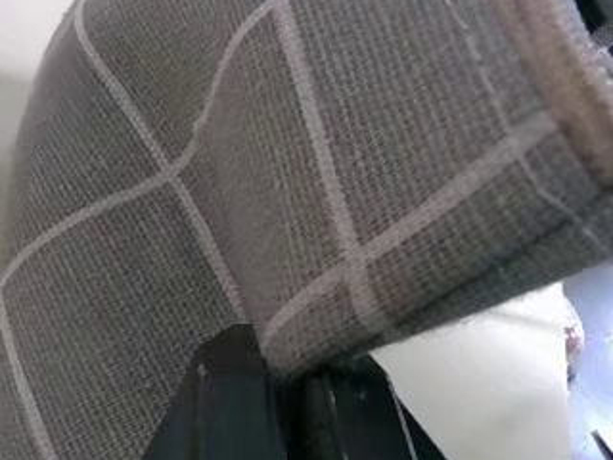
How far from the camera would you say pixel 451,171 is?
0.075 metres.
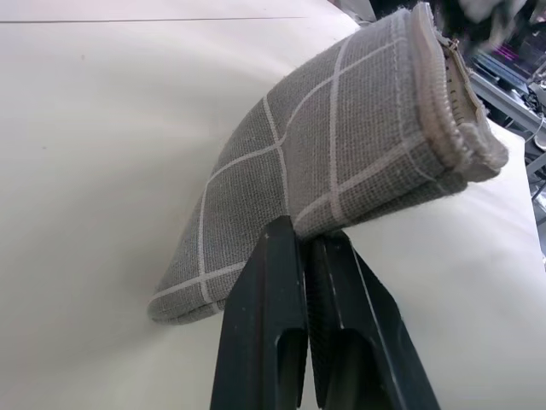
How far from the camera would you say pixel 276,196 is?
0.109 metres.
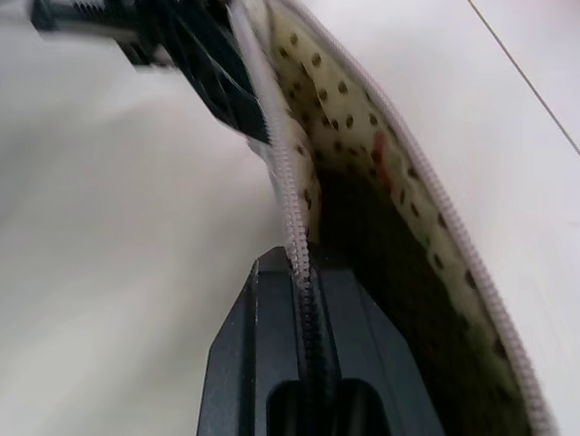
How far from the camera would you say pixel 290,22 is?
0.110 metres.
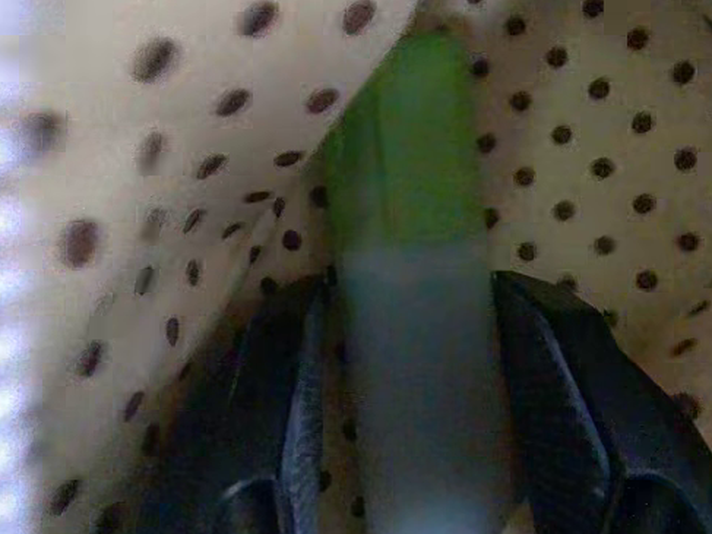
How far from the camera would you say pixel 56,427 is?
0.065 metres.
